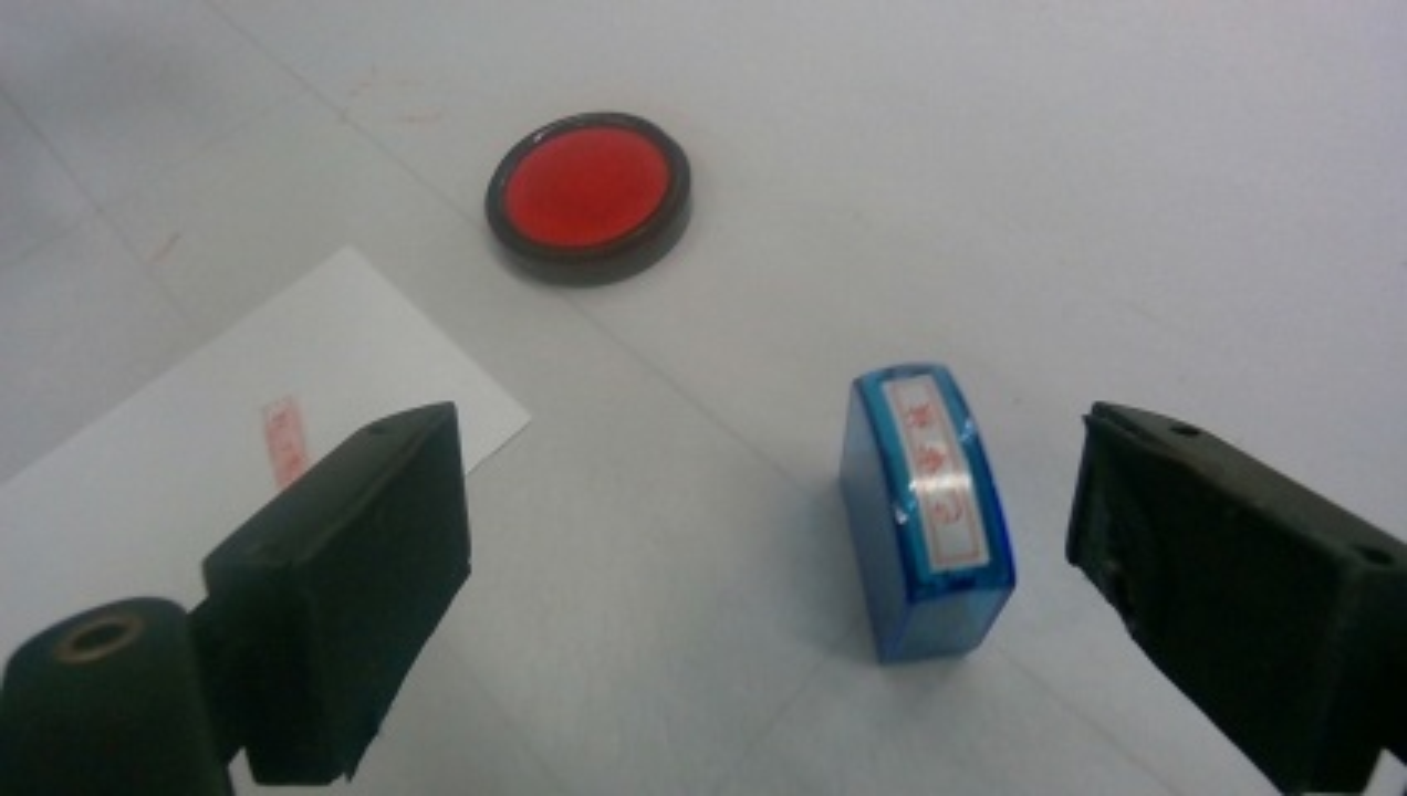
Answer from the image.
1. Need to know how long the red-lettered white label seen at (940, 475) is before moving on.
Maybe 1.5 in.
